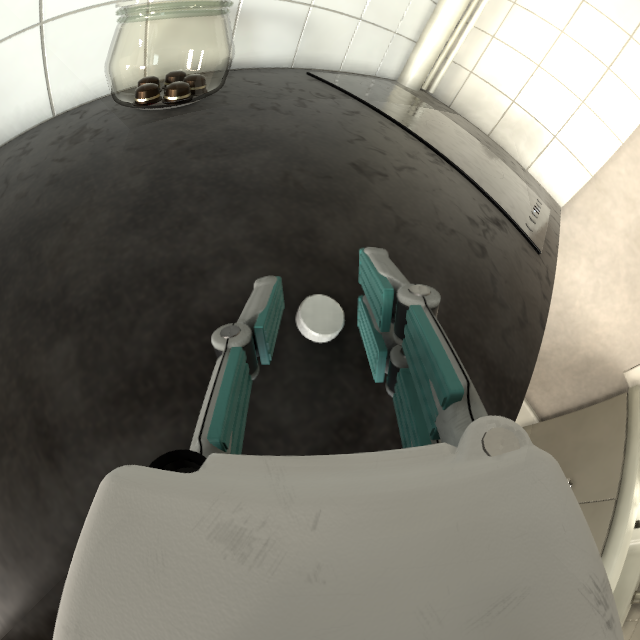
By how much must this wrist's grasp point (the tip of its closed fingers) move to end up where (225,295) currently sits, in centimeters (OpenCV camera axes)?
(-5.3, -0.7, 1.9)

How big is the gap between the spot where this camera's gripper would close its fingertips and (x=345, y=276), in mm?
56

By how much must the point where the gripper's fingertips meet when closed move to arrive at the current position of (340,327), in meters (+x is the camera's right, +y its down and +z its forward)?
(0.010, 0.010, 0.021)

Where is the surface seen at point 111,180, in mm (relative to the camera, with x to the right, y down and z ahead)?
(-167, -111, 162)

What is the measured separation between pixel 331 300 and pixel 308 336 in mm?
25

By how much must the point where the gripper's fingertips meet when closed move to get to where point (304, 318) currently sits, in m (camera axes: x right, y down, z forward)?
(-0.009, 0.005, 0.017)

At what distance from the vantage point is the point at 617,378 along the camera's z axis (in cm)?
58.5

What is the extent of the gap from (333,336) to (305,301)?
0.95 inches

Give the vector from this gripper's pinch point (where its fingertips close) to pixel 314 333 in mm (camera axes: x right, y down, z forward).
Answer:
(-4, 13, 15)

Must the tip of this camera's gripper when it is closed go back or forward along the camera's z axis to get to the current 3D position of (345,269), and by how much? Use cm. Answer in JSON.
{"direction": "forward", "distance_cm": 5.1}

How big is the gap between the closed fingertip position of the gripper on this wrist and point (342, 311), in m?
0.029

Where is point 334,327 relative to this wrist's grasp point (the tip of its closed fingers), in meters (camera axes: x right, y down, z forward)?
(0.007, 0.010, 0.020)

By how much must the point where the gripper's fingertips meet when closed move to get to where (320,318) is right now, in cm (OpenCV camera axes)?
(0.0, 0.5, 2.0)

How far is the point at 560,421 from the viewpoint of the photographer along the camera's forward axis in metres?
0.784

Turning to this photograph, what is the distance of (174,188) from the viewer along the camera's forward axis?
0.174 m

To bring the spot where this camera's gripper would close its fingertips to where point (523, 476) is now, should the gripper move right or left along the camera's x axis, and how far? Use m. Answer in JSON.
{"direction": "right", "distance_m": 0.030}

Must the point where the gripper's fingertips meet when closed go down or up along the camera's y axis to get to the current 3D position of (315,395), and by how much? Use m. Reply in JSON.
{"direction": "down", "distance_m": 0.044}

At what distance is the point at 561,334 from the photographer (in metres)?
0.731

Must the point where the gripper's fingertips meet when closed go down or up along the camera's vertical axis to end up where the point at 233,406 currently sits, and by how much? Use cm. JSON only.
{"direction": "down", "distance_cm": 3.0}

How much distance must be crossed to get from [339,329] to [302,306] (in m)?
0.023
